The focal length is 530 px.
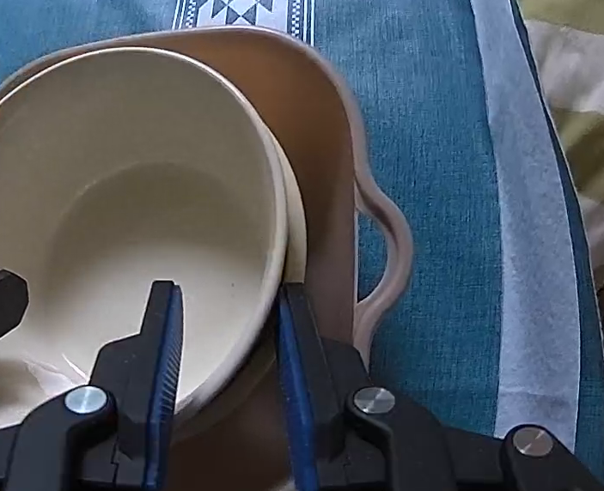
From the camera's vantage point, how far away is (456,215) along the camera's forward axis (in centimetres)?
17.5

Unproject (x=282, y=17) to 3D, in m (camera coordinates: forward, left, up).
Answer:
(0.204, 0.007, 0.094)

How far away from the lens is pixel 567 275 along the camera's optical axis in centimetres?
13.5

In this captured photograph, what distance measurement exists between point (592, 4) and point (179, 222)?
37.0 cm

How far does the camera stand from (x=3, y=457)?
6.8 centimetres

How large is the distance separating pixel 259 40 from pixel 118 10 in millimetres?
122

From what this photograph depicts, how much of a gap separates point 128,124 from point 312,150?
58 mm

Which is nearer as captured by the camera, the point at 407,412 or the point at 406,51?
the point at 407,412

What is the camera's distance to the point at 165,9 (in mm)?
215

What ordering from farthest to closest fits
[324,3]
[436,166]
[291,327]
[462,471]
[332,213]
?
[324,3]
[436,166]
[332,213]
[291,327]
[462,471]

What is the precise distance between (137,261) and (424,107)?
4.45 inches

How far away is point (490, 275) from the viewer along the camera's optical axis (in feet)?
0.553

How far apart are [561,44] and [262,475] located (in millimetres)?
369

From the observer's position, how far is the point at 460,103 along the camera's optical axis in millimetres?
182

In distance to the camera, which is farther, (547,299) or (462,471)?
(547,299)

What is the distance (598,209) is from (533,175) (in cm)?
28.7

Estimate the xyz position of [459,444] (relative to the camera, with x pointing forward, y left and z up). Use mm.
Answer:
(81, -27, -34)

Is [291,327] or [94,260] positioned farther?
[94,260]

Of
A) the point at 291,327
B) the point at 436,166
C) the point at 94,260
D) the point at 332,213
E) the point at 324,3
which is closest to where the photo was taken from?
the point at 291,327

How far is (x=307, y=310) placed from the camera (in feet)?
0.348

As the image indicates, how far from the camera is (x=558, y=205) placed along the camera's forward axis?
0.137 metres

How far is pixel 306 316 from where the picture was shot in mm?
104

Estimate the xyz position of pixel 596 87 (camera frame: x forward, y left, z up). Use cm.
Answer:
(34.4, -22.9, 10.8)
